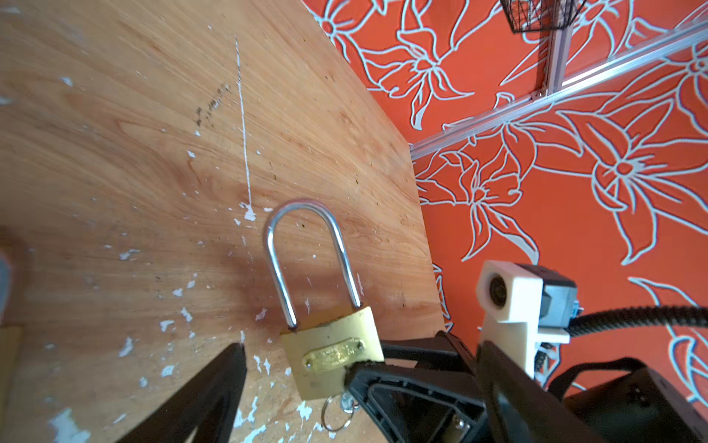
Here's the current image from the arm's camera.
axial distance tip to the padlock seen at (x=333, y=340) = 3.9 cm
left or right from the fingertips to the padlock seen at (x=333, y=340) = left
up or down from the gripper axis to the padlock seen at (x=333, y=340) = down
